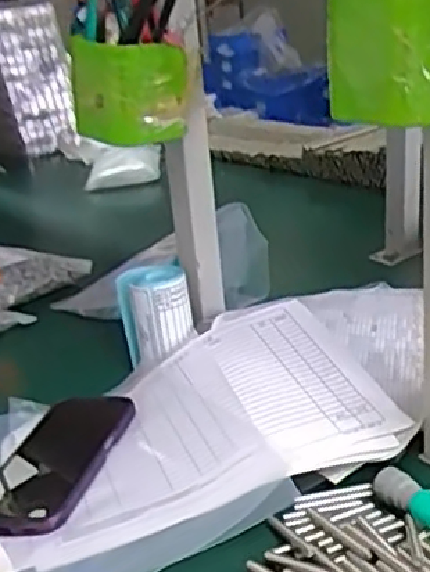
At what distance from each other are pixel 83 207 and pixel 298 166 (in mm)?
414

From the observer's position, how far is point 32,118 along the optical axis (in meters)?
1.82

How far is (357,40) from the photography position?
434mm

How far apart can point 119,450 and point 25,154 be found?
133.4 cm

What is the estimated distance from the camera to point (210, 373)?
0.71m

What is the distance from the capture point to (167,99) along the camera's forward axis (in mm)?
669

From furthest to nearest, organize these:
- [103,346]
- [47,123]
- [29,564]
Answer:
[47,123] > [103,346] > [29,564]

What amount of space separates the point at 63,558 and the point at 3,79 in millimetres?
1510

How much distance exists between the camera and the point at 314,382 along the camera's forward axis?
67.5 cm

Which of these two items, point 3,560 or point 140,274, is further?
point 140,274

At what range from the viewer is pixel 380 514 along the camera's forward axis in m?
0.55

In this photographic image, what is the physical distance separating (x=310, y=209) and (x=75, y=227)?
458mm

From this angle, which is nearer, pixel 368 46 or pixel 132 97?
pixel 368 46

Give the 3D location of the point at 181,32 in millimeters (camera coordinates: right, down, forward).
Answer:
(-27, -206, 646)

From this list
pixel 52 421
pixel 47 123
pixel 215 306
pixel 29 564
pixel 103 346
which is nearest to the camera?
pixel 29 564

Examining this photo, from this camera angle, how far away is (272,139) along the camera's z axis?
5.456 feet

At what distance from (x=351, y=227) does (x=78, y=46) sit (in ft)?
2.51

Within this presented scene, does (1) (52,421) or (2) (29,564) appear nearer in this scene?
(2) (29,564)

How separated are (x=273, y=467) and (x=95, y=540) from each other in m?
0.14

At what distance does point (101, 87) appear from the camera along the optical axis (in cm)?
65.0

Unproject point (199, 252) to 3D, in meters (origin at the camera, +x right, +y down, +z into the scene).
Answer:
(-0.015, -0.032, 0.763)

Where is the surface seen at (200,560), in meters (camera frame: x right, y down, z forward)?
(-0.009, 0.180, 0.521)

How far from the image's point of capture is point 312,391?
66.4cm
